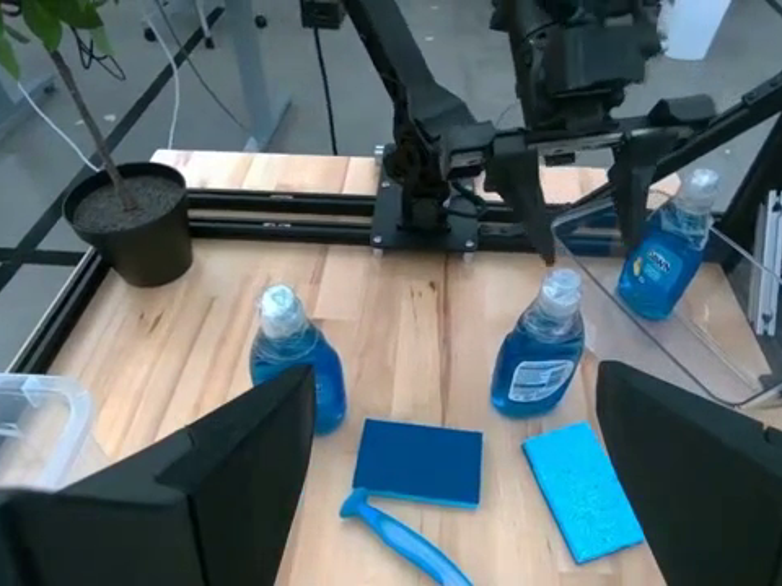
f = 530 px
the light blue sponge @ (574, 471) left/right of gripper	Right.
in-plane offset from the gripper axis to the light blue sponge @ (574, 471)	Right: 0.123 m and down: 0.231 m.
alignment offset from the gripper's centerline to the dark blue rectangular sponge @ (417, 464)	Left: 0.007 m and down: 0.227 m.
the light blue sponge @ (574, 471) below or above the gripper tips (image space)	Below.
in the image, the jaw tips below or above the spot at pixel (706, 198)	Below.
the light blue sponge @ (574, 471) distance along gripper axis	0.267 m.
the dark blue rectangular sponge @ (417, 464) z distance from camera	0.443 m.
